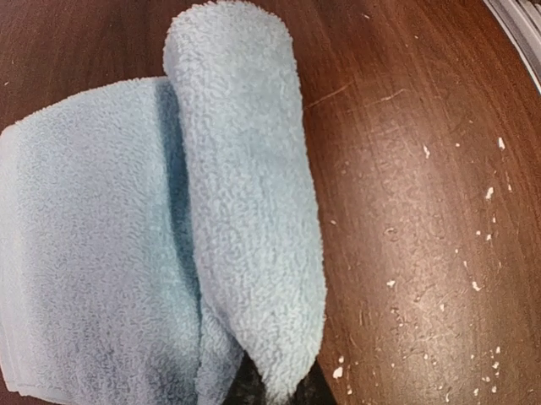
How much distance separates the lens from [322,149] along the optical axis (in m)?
0.121

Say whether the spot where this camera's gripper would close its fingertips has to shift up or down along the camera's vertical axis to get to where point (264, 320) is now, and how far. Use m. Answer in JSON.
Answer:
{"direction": "up", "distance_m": 0.025}

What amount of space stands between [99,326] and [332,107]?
0.141 m

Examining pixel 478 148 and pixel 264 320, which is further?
pixel 478 148

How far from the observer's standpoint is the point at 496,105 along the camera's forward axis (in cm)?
12.5

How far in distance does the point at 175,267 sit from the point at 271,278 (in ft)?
0.152

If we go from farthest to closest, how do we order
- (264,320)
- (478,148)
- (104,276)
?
(478,148) → (104,276) → (264,320)

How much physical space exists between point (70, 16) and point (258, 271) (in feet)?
0.792

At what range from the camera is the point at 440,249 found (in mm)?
113

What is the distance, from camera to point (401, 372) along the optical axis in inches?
4.10

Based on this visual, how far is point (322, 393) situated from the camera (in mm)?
62

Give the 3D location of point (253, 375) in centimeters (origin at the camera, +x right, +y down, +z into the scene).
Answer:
(-0.7, 4.6, 7.0)

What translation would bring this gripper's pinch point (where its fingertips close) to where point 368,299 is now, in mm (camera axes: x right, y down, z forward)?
(36, -16, 17)

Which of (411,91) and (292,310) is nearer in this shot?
(292,310)

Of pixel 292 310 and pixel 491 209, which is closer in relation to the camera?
pixel 292 310

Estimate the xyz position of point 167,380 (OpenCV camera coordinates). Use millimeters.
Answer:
(-42, 65, 91)

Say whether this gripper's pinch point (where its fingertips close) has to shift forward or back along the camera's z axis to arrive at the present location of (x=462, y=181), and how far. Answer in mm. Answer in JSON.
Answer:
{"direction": "forward", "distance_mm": 24}

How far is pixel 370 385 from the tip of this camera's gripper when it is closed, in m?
0.047

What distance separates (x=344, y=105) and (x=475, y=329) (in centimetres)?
12.5

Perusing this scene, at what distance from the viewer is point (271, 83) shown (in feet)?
0.268

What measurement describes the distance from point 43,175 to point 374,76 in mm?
172

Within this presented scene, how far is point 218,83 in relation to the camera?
0.242 ft

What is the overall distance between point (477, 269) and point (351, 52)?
0.413 ft

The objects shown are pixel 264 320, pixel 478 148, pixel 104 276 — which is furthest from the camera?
pixel 478 148

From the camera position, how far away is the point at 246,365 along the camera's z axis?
7.6 cm

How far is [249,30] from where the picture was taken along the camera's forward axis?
0.260 ft

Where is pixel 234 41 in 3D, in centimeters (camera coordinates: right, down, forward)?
(-1.3, -5.2, 7.6)
